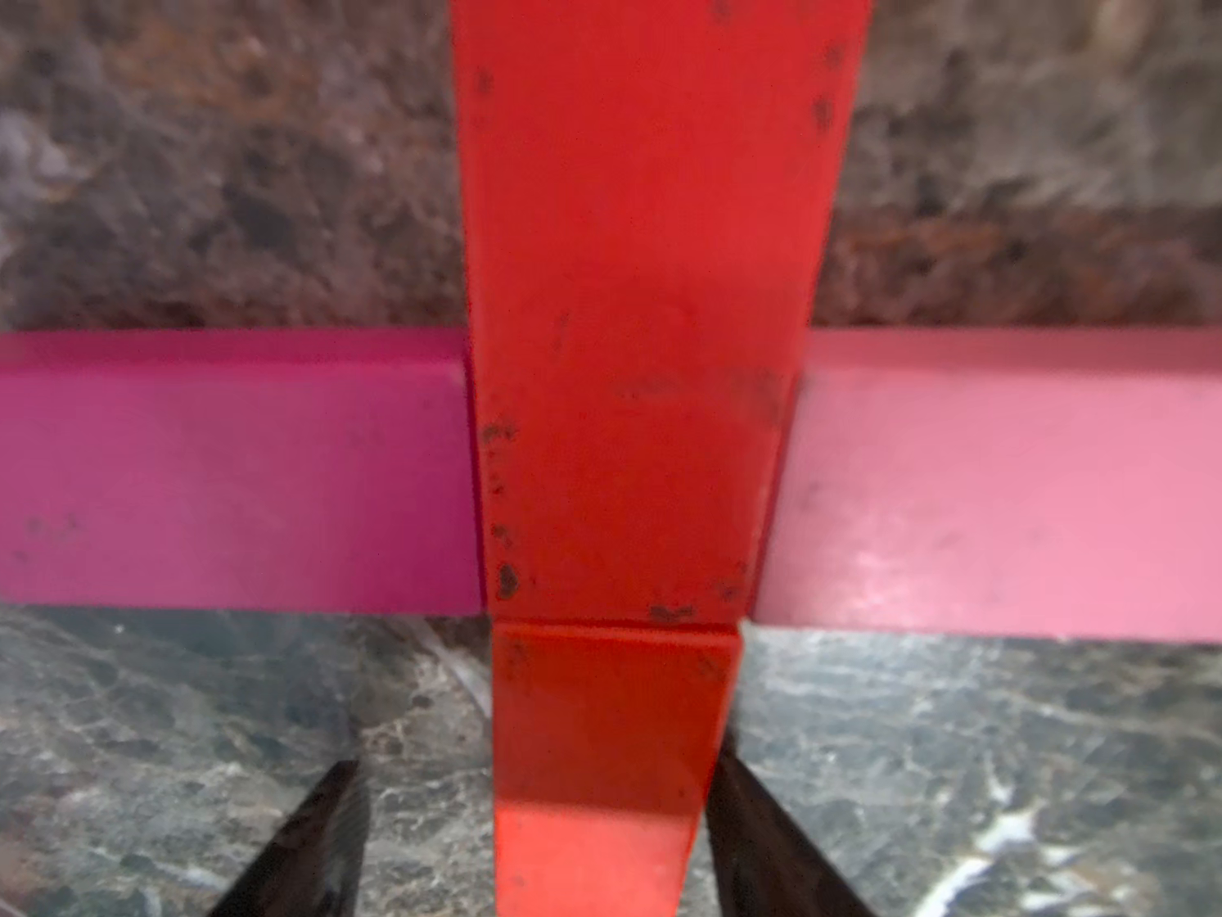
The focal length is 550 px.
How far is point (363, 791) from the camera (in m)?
0.094
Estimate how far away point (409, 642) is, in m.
0.086
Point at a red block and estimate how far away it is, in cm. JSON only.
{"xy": [610, 701], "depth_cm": 6.7}
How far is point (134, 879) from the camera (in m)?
0.121
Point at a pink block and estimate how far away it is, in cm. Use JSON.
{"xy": [157, 468], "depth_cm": 5.8}
